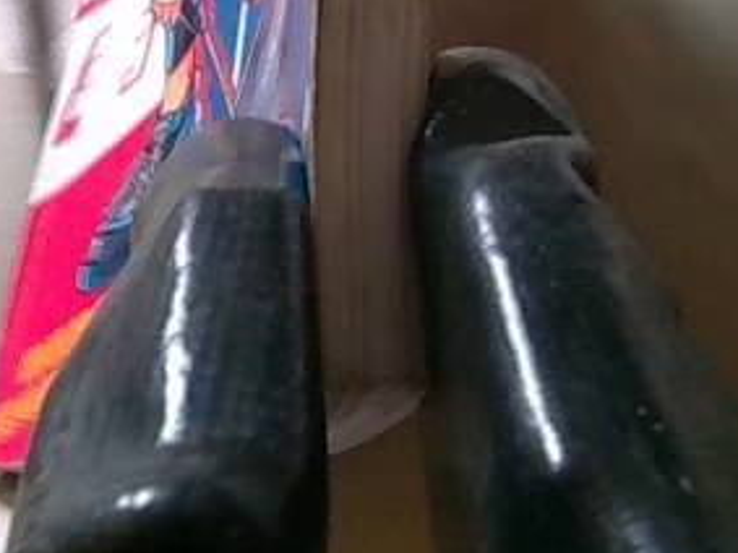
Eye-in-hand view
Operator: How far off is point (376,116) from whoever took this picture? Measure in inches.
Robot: ~3.2in.
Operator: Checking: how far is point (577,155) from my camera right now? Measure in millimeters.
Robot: ~78mm.
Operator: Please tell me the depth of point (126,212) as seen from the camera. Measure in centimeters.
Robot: ~17.6cm.
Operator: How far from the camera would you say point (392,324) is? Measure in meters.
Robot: ~0.079m.
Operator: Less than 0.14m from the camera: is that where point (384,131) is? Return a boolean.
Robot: True
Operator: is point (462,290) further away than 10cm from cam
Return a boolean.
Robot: False
